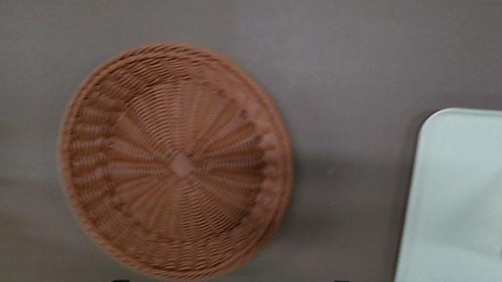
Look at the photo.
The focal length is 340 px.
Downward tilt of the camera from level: 80 deg
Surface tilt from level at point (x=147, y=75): 60 deg
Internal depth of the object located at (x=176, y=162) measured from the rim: 0.043 metres
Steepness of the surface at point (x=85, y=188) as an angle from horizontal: 55 deg
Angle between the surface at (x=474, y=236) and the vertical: 90 deg
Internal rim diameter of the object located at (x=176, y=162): 0.274 metres
